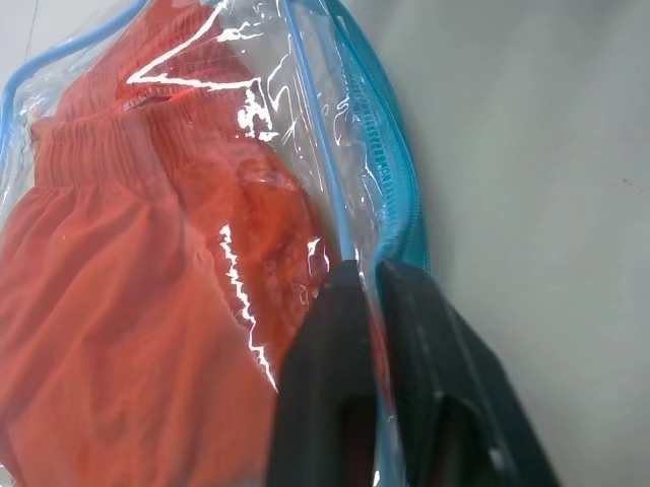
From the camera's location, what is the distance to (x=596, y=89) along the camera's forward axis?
0.144 metres

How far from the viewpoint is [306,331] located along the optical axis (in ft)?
0.222

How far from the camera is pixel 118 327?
14.8 centimetres

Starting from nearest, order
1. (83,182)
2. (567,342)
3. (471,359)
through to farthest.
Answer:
(471,359), (567,342), (83,182)

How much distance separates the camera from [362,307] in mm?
71

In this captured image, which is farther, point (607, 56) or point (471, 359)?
point (607, 56)

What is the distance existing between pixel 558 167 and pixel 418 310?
106mm

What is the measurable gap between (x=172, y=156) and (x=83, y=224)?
0.160 ft

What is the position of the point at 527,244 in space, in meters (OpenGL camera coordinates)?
(0.070, 0.000, -0.137)

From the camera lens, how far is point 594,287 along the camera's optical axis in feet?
0.413

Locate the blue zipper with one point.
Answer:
(400, 192)

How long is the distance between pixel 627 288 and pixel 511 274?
0.109ft

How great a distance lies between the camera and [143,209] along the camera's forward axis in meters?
0.157

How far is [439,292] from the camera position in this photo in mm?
76

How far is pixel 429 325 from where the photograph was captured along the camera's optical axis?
6.6 centimetres

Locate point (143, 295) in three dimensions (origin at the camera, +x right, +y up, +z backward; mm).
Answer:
(-67, -19, -148)

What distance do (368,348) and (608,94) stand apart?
14.2 cm

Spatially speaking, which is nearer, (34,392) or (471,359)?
(471,359)
